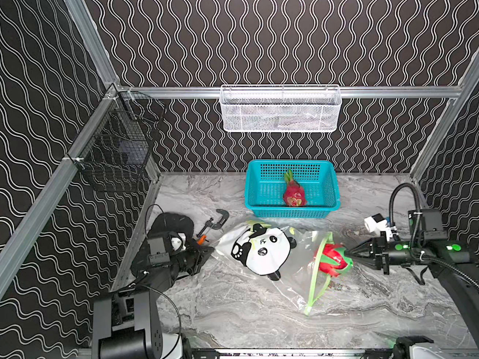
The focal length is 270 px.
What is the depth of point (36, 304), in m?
0.642
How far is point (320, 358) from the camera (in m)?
0.784
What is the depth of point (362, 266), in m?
0.954
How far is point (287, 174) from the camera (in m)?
1.153
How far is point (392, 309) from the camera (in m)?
0.864
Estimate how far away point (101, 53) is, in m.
0.841
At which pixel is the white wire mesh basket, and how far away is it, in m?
(299, 108), 1.036 m
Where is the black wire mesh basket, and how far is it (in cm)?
(116, 147), 96.7 cm
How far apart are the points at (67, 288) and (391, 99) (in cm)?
119.2
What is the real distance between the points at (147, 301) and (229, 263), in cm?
45.0
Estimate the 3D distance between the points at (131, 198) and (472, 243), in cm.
124.8
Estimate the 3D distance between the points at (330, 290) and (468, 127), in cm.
73.8
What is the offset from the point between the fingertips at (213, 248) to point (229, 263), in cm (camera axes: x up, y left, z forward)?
-4.8, -5.4, -1.0
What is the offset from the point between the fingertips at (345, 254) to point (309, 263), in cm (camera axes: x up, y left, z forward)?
-3.7, 8.2, 5.7
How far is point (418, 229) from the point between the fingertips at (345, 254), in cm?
17.7
